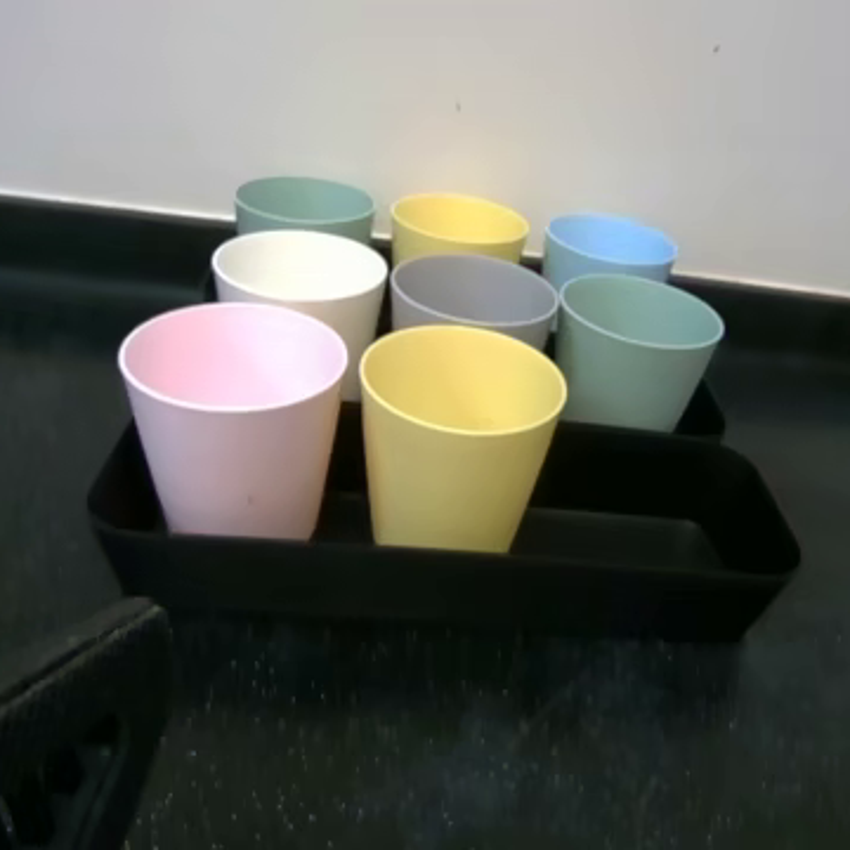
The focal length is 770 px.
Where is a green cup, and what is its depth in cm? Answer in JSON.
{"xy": [315, 192], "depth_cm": 43.5}
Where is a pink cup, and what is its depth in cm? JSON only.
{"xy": [232, 367], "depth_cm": 29.3}
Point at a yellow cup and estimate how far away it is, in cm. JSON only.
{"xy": [461, 388], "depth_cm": 30.3}
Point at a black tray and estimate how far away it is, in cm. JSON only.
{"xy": [683, 518], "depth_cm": 35.7}
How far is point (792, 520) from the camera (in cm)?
38.3
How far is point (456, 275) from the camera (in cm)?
35.7
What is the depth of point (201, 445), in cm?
24.3
